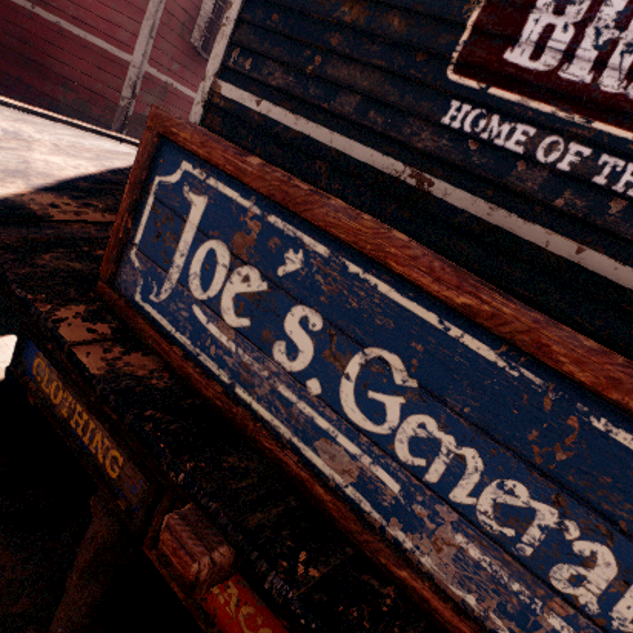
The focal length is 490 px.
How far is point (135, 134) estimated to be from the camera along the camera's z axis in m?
10.6

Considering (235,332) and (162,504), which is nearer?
(235,332)

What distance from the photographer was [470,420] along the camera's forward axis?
4.26 feet

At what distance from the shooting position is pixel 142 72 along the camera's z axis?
9918mm

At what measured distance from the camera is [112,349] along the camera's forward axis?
6.94ft

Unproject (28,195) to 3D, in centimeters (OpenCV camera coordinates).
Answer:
(-174, -71, 331)

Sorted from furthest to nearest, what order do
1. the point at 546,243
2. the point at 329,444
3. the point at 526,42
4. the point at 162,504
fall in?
1. the point at 526,42
2. the point at 546,243
3. the point at 162,504
4. the point at 329,444

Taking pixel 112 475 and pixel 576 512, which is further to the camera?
pixel 112 475

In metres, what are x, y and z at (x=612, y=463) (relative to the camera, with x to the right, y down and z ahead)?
(0.71, 0.35, 1.07)

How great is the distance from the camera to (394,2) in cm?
395

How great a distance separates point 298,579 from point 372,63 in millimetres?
3842

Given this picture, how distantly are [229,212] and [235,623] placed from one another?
157 cm

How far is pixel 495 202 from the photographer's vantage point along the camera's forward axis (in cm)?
332

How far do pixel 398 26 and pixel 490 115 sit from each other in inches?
43.6

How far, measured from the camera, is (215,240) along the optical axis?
1.99 meters

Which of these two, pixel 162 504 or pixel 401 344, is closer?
pixel 401 344

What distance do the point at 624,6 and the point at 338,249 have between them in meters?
2.72

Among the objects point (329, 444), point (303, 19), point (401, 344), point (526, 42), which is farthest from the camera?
point (303, 19)

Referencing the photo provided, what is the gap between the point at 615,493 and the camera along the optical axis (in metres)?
1.06

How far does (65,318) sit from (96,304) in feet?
0.60

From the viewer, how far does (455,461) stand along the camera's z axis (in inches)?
51.7

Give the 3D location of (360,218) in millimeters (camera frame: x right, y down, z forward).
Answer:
(142, -292, 1546)

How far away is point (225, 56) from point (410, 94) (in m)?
2.19
